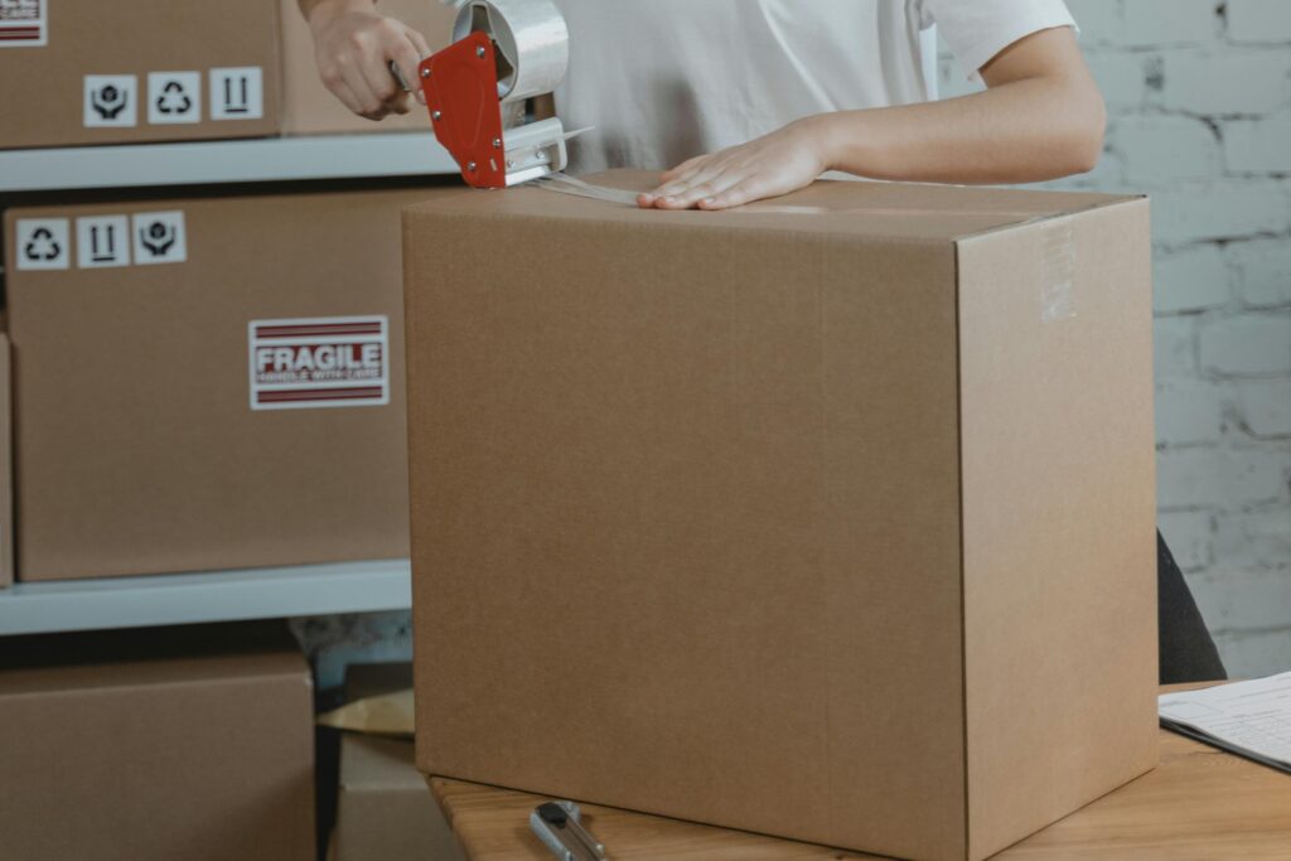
the shipping label sticker at [319, 363] long side ... 0.14 m.
depth at the shipping label sticker at [319, 363] ... 2.51 m.
